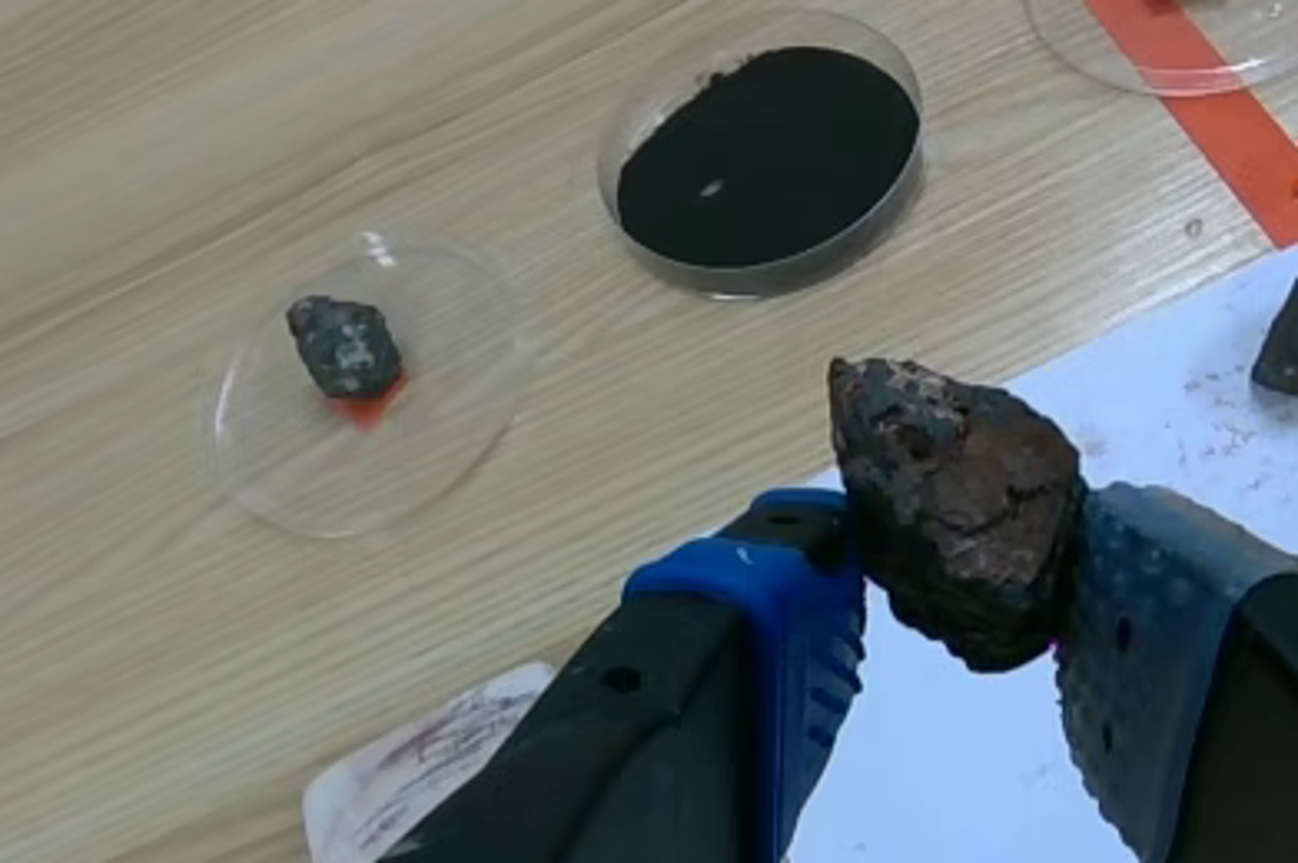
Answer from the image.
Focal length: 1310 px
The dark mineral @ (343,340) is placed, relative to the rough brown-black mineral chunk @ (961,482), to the left in this shot.
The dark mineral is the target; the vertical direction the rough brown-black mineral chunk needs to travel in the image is up.
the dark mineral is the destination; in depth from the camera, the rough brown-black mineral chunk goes farther
